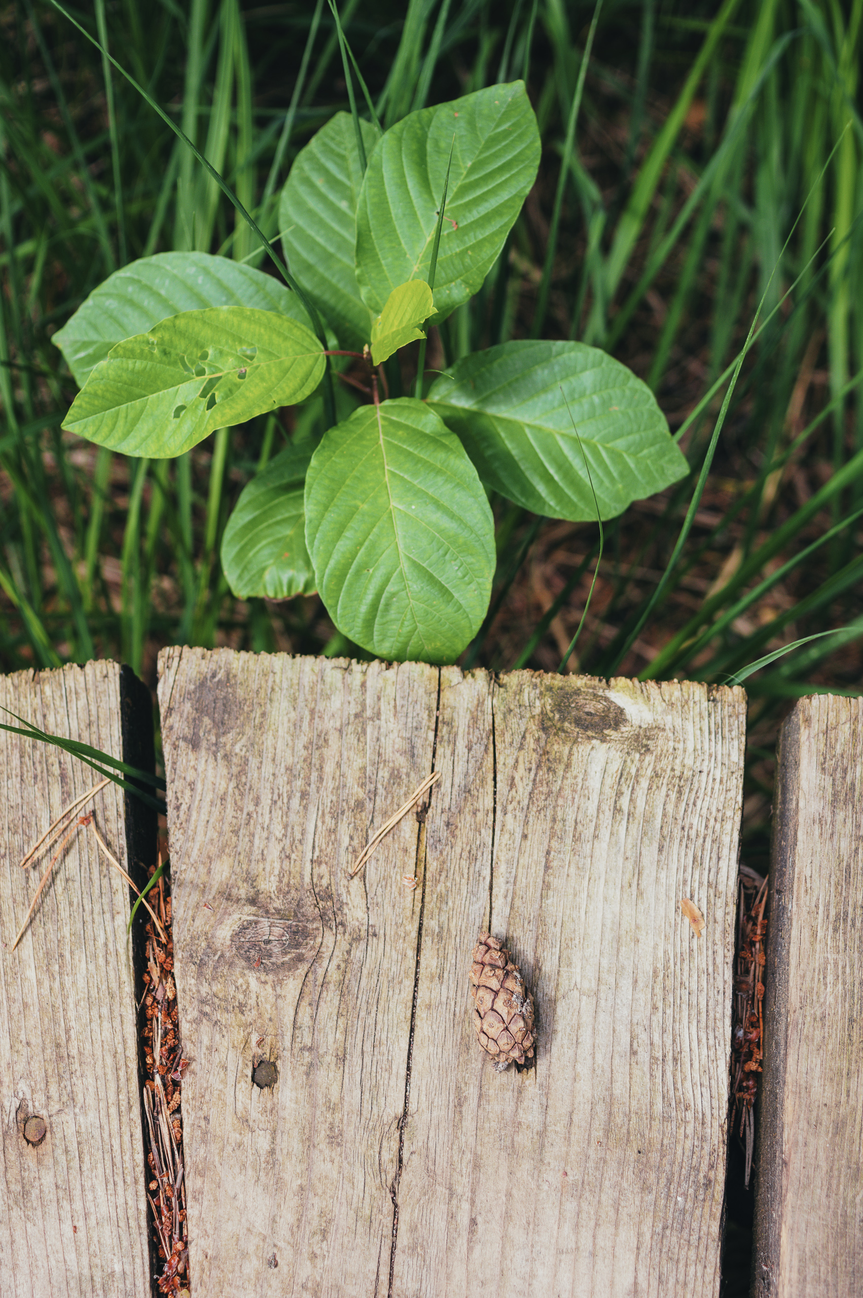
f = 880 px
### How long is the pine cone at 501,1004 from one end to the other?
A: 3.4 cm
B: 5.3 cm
A

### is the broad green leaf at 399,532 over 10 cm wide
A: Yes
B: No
B

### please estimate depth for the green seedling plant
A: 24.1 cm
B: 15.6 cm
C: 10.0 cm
A

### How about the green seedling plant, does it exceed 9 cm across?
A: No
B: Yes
B

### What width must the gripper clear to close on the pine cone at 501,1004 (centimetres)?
1.6 cm

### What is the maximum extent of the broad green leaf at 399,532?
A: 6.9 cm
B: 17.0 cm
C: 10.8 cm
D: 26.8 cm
A

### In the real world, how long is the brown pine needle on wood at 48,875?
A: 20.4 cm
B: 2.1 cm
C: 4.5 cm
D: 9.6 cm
C

